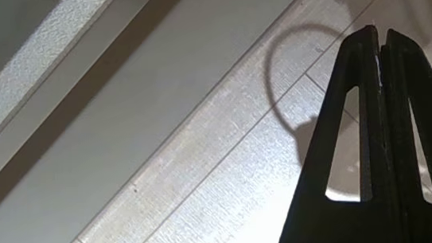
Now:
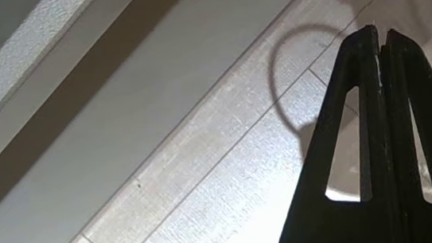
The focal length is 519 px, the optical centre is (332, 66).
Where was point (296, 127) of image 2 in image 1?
[293, 130]
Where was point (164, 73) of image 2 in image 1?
[160, 79]
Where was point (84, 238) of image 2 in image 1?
out of view
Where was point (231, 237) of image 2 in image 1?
[228, 241]
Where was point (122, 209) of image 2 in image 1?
[118, 214]
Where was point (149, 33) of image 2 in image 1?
[145, 38]
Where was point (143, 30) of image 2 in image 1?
[140, 36]
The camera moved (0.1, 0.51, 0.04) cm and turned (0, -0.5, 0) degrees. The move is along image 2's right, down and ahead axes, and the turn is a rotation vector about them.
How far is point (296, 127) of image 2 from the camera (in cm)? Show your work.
Same point in image 1: (293, 130)
Lens distortion: small
With the camera's turn undone = (293, 130) rotated by (0, 0.5, 0) degrees = (298, 130)
Disparity in y = 130 - 127 = 3 px, too small to triangulate
Estimated depth: about 54.6 cm
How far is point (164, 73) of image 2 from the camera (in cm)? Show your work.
Same point in image 1: (160, 79)
Lens distortion: small
With the camera's turn undone = (160, 79) rotated by (0, 0.5, 0) degrees = (165, 79)
Disparity in y = 79 - 73 = 6 px, too small to triangulate
Estimated depth: about 46.4 cm
